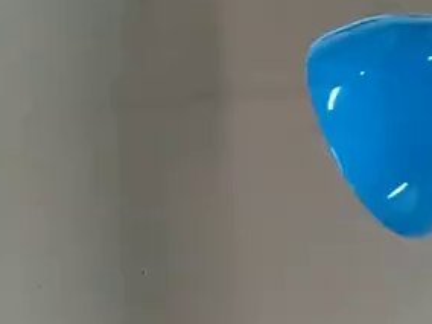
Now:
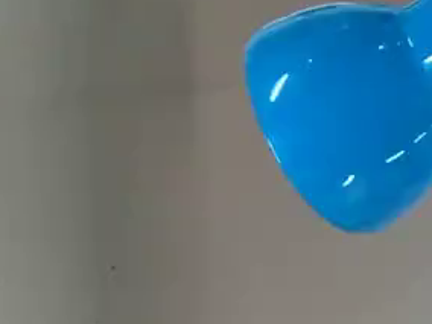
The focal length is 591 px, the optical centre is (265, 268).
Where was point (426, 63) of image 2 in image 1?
out of view
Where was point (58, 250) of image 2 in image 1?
[88, 255]
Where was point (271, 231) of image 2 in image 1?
[299, 237]
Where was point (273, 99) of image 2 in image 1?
[330, 108]
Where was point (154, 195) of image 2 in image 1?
[183, 201]
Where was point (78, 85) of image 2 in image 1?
[109, 93]
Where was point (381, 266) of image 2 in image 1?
[407, 271]
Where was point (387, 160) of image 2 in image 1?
out of view
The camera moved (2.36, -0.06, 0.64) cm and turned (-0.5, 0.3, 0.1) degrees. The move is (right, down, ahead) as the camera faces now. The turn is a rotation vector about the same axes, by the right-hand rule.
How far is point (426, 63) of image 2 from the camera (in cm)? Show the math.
In image 1: out of view, so can't triangulate
Depth by eye ~ 22.9 cm
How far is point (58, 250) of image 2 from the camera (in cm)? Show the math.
In image 1: (88, 255)
Lens distortion: small
Corrected for the turn = (88, 255) rotated by (0.5, -0.3, -0.1) degrees = (85, 250)
Disparity in x = 85 - 58 = 27 px
Pixels from centre = 85 - 265 = -180 px
Depth = (focal length * move right - pixels from centre * move ahead) / disparity = (591 * 2.36 - (-180) * 0.64) / 27 = (1394.76 - (-115.2)) / 27 = 1509.96 / 27 = 55.9 cm
